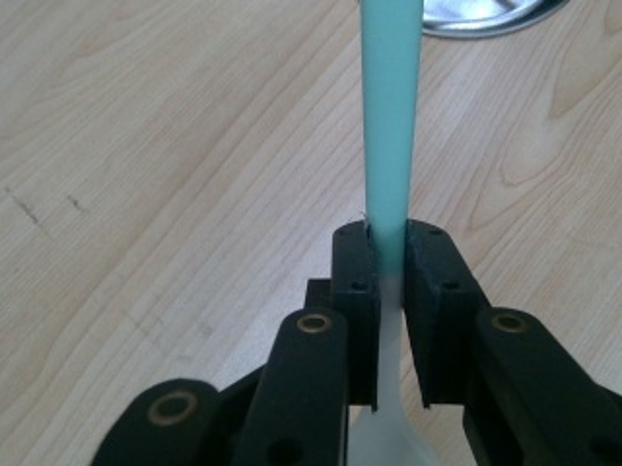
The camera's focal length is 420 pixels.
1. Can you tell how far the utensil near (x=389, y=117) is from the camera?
8.2 centimeters.
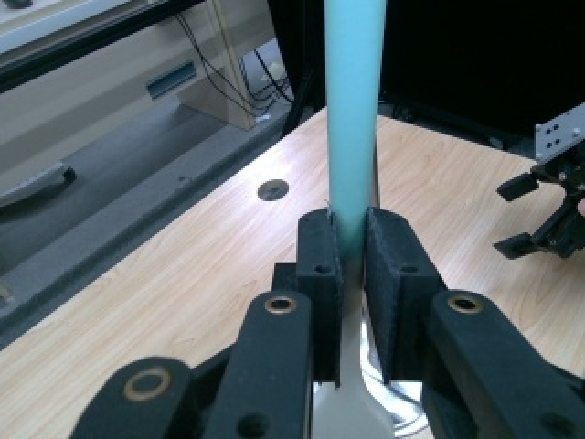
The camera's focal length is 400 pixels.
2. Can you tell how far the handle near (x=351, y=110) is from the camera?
8.2 centimeters.
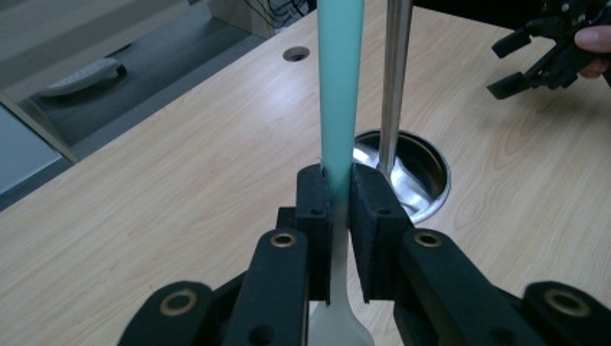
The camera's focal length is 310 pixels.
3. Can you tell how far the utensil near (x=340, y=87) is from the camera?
8.2 centimeters.
